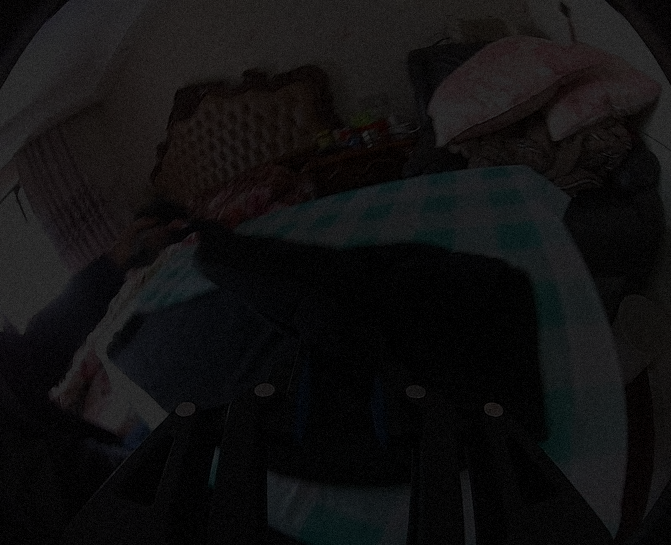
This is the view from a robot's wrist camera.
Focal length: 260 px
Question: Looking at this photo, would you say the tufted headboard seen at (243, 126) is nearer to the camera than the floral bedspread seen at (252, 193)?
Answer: Nope.

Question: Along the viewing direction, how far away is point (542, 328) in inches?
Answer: 6.4 inches.

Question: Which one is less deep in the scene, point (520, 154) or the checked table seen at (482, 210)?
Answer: The checked table seen at (482, 210).

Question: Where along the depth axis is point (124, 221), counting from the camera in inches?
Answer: 85.5 inches.

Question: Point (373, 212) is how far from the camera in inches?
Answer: 17.7 inches.

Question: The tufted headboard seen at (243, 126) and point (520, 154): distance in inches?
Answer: 66.1 inches.

